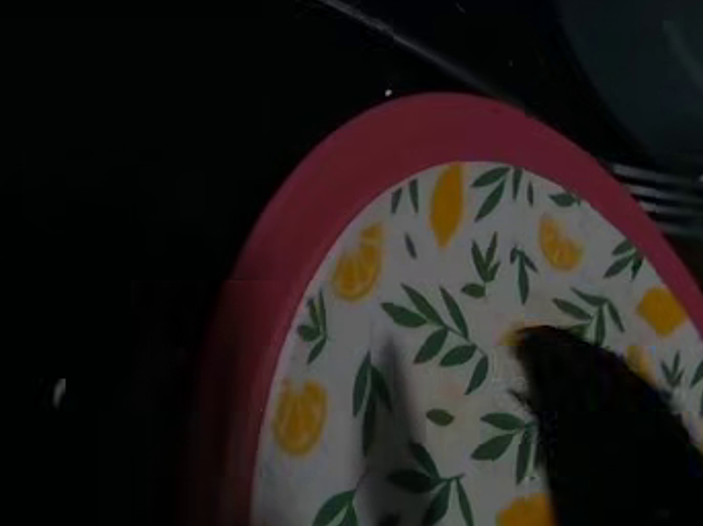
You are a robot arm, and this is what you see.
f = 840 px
camera depth of the spot at (277,320) (cm): 12.7
farther from viewpoint the spot at (611,293) vs the spot at (617,62): spot at (617,62)
distance from camera to the spot at (462,512) (cm): 16.0
the spot at (462,512)–the spot at (419,305) distance (cm): 4.0
estimated 3D distance, the spot at (191,414) to the spot at (277,320) (cm): 2.0
depth order the spot at (419,305) vs the spot at (191,414) - farther: spot at (419,305)
viewer distance to the spot at (433,508) (cm): 15.4
measured distance the spot at (611,293) to the spot at (433,508) (cm): 9.3
